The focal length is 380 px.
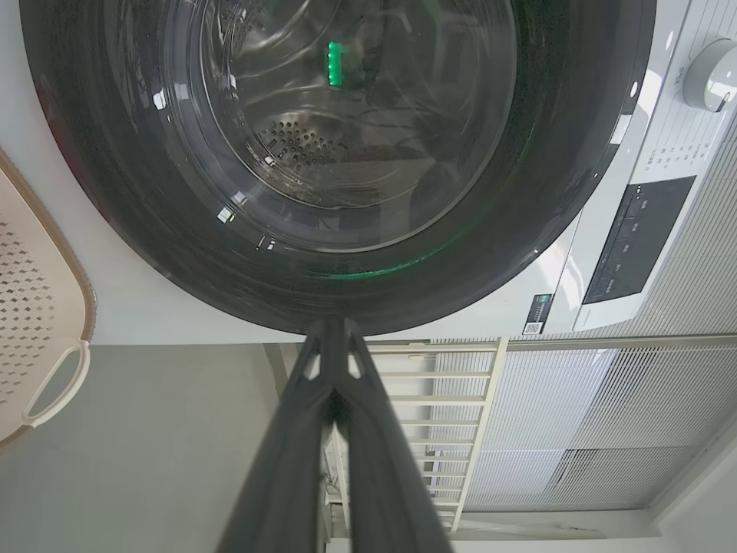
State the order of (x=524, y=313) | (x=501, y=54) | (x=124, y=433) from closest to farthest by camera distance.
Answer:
1. (x=501, y=54)
2. (x=524, y=313)
3. (x=124, y=433)

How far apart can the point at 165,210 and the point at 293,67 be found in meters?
0.181

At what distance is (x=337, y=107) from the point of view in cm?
35.4

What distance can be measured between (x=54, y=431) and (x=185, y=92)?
20.97 inches

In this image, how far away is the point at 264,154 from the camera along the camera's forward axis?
37.5cm

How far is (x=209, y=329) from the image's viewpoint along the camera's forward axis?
0.477 meters

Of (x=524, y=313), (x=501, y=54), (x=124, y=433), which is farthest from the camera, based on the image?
(x=124, y=433)

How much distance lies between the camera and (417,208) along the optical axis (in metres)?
0.381

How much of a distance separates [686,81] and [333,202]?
330 millimetres

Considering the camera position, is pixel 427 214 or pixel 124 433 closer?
pixel 427 214

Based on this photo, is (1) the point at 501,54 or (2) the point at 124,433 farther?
(2) the point at 124,433

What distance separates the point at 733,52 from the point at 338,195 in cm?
35.2

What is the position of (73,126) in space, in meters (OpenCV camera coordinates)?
(-0.251, -0.128, 0.287)

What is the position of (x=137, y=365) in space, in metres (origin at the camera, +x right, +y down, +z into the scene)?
(-0.473, 0.184, 0.725)

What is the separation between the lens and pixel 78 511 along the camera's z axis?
546 millimetres

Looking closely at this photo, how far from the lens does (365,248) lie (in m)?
0.394

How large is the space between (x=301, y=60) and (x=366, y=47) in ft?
0.199

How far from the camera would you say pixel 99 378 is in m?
0.615

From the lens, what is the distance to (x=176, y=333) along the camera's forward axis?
0.481 meters

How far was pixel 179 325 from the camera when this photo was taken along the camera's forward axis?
471 mm

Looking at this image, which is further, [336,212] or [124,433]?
[124,433]

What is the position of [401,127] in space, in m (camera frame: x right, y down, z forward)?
(0.032, -0.142, 0.356)

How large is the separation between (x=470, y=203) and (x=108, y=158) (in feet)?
1.094
